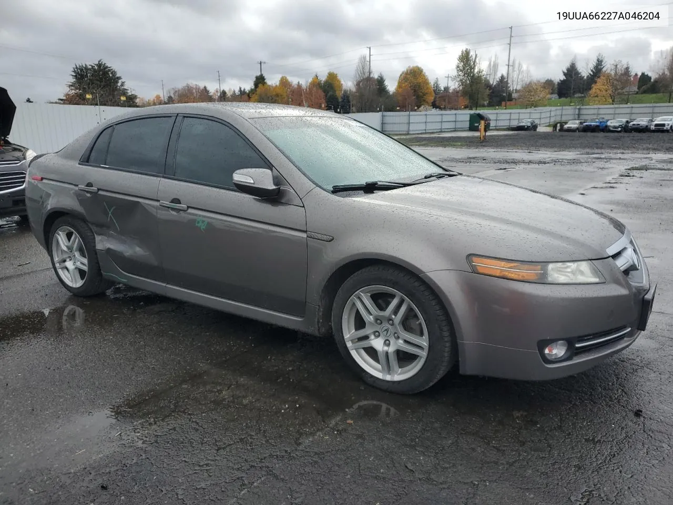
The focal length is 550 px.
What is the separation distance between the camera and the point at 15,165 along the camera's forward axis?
337 inches

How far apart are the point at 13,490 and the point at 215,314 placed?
227 cm

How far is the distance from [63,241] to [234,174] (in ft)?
7.65

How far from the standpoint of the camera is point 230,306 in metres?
3.81

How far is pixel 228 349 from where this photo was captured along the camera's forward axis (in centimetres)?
390

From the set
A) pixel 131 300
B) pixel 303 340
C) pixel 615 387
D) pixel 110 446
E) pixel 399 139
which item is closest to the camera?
pixel 110 446

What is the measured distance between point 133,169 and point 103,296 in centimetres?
140

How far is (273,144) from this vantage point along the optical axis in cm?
365

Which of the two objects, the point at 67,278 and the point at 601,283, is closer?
the point at 601,283

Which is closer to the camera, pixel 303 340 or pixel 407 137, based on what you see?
pixel 303 340

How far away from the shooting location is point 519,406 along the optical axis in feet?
10.1

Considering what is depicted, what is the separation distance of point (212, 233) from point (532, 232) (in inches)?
79.9

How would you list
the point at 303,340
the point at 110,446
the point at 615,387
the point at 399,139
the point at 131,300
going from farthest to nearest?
the point at 399,139 > the point at 131,300 > the point at 303,340 > the point at 615,387 > the point at 110,446

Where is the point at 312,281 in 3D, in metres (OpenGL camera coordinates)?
(-0.15, -0.18, -3.37)

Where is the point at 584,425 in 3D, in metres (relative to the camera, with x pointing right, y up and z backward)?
(1.29, -0.90, -2.88)

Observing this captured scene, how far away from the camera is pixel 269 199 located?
3.49m

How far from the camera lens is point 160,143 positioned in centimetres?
421

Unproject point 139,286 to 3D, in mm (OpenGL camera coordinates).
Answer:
(-1555, -272, -4379)

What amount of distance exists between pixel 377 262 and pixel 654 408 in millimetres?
1696

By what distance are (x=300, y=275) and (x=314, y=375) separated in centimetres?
64

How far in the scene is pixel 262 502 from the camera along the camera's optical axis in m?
2.34

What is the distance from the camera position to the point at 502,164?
1905 cm
